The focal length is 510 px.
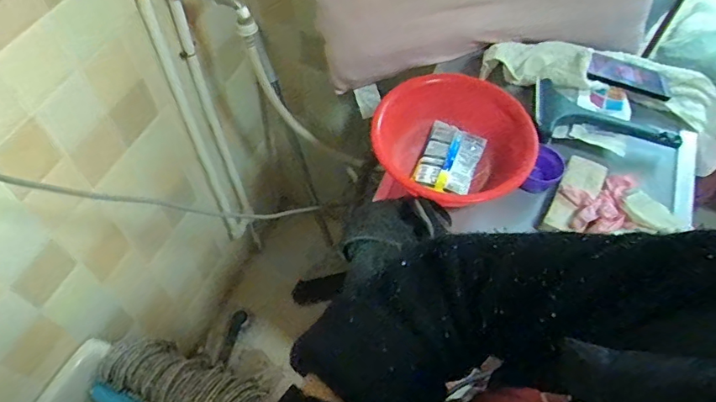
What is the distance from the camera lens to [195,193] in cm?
129.2

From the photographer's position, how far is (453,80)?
868 mm

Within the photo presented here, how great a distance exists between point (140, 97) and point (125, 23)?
0.15 m

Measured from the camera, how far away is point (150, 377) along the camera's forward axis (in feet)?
3.39

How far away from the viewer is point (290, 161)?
1626 millimetres

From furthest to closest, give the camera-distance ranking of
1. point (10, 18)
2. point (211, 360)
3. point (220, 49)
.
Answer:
1. point (211, 360)
2. point (220, 49)
3. point (10, 18)

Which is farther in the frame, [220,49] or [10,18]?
[220,49]

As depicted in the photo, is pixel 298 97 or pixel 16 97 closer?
pixel 16 97

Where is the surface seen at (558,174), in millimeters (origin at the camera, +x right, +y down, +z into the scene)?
(320, -42, 810)

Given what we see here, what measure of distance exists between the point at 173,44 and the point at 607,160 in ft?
2.67

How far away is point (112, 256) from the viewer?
3.473ft

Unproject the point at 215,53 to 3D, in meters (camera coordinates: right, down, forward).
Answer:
(-0.316, -0.327, 1.129)

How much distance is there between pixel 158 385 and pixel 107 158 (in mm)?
459

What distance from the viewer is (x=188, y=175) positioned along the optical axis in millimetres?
1242

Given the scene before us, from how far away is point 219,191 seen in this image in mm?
1386

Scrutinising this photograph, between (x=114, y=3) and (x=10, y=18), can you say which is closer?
(x=10, y=18)

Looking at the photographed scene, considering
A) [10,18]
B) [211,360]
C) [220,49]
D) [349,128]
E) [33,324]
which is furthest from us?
[211,360]

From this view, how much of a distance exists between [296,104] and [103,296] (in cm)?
65.5

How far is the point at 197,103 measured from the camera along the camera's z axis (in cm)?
114.2

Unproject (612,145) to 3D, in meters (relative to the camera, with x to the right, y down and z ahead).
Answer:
(0.421, -0.093, 0.840)

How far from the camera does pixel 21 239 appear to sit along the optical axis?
32.59 inches

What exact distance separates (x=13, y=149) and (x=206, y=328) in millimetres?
1024

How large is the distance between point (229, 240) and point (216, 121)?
43.9 cm
